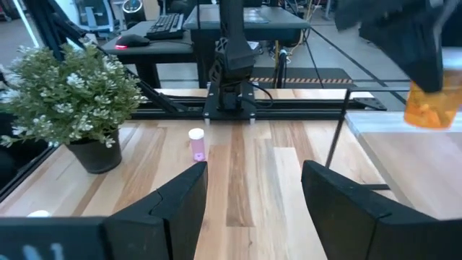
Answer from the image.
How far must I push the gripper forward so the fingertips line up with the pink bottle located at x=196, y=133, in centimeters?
The forward distance from the fingertips along the approach axis to the pink bottle located at x=196, y=133 is 29.9cm.
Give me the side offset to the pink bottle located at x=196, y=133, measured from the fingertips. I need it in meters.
I need to move sideways to line up with the pink bottle located at x=196, y=133, and the move is 0.079m left.
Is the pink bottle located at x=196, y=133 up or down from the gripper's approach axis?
For pointing at the pink bottle located at x=196, y=133, the required vertical shift in the gripper's frame is down.
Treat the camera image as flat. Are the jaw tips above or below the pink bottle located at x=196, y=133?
In the camera image, the jaw tips are below the pink bottle located at x=196, y=133.
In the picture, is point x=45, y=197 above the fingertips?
No.
